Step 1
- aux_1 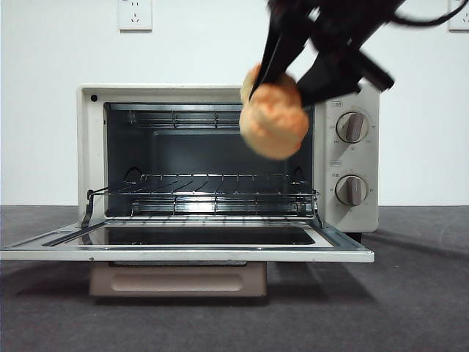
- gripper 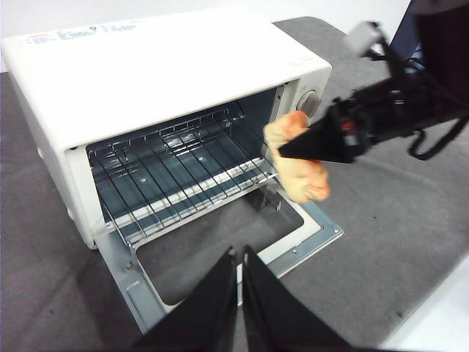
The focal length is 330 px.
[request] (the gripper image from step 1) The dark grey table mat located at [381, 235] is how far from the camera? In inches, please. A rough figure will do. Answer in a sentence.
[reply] The camera sees the dark grey table mat located at [381, 235] at a depth of 21 inches.
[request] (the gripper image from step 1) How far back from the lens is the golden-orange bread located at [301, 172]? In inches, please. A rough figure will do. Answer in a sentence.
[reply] The golden-orange bread located at [301, 172] lies at roughly 15 inches from the camera.
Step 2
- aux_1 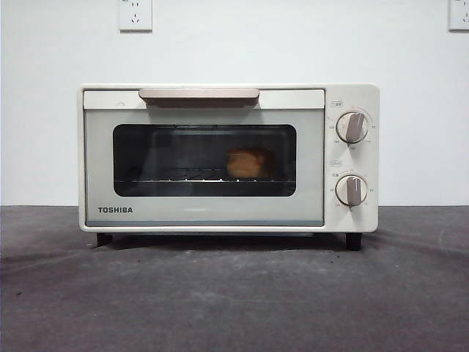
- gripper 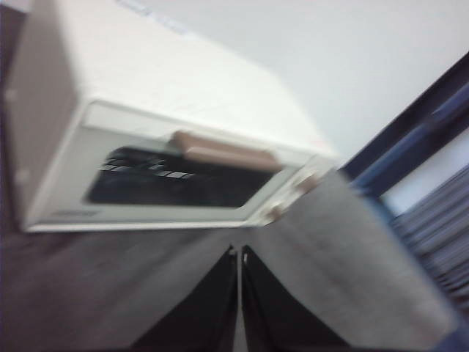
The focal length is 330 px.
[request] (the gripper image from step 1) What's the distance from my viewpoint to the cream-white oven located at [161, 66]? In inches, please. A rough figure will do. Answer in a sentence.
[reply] The distance between the camera and the cream-white oven located at [161, 66] comes out to 15 inches.
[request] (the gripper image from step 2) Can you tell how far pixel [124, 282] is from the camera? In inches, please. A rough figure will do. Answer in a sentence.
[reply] Looking through the camera, pixel [124, 282] is about 15 inches away.
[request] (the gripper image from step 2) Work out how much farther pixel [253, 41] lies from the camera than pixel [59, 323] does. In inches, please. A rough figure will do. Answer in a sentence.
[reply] Subtracting the depth of pixel [59, 323] from that of pixel [253, 41] gives 22 inches.
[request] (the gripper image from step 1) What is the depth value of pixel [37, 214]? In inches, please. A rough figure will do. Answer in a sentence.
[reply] The depth of pixel [37, 214] is 18 inches.
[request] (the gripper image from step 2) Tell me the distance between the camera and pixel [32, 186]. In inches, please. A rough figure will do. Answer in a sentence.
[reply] The camera sees pixel [32, 186] at a depth of 12 inches.
